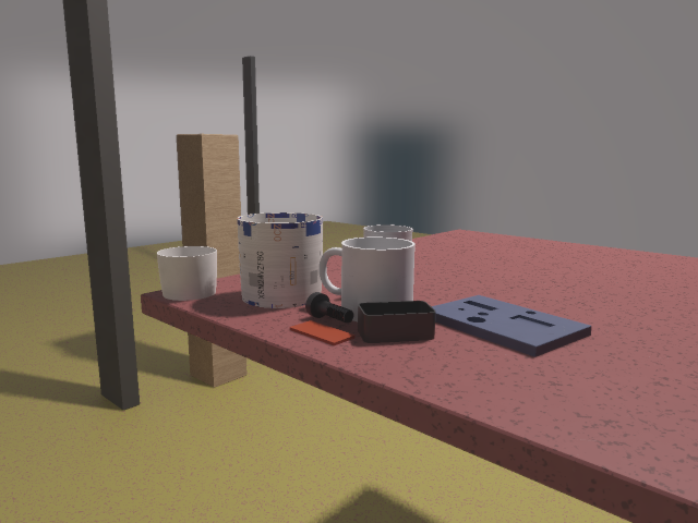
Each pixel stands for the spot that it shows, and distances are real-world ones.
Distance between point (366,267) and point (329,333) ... 9.0 cm
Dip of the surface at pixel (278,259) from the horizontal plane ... 89°
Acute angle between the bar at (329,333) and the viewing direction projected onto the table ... 47°
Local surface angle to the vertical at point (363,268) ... 0°
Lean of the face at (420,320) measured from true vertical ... 0°
